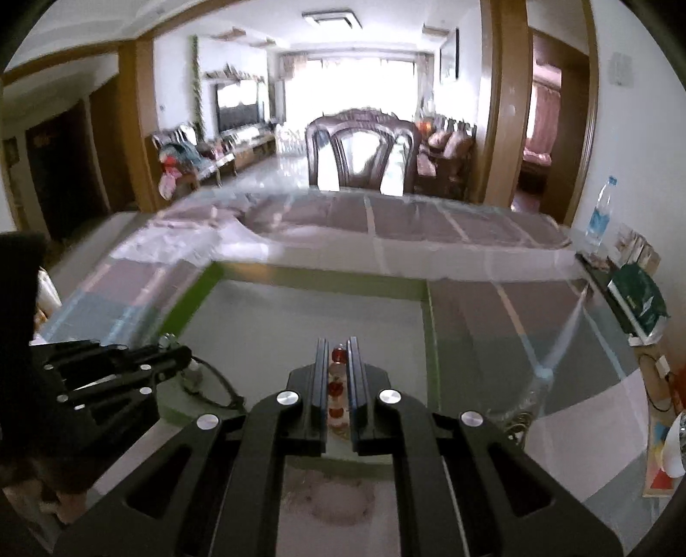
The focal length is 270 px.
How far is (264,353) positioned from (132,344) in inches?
8.27

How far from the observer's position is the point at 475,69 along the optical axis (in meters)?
1.869

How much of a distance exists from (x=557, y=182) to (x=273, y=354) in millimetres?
3414

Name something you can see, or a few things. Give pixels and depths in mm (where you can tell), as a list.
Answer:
- bead bracelet (338, 386)
- tray (325, 274): 308 mm

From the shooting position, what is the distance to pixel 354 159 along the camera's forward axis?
3.112 feet

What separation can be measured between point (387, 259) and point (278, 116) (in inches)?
229.71

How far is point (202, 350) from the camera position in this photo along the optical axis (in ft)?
0.887

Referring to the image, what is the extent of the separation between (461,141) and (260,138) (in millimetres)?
3432

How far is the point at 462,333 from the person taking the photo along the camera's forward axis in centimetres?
32.0

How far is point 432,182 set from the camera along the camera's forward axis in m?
2.371

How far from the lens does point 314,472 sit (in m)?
0.188

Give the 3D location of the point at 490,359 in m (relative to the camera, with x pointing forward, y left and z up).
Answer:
(0.284, -0.184, -0.100)

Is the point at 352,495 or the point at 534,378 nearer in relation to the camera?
the point at 352,495

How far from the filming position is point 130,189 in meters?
2.592

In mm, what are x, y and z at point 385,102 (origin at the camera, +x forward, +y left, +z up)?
(4515, -893, 3607)

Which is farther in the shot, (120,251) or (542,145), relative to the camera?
(542,145)

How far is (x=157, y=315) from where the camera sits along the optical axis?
33.2cm

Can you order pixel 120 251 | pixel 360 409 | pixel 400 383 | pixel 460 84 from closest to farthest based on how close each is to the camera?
pixel 360 409 < pixel 400 383 < pixel 120 251 < pixel 460 84
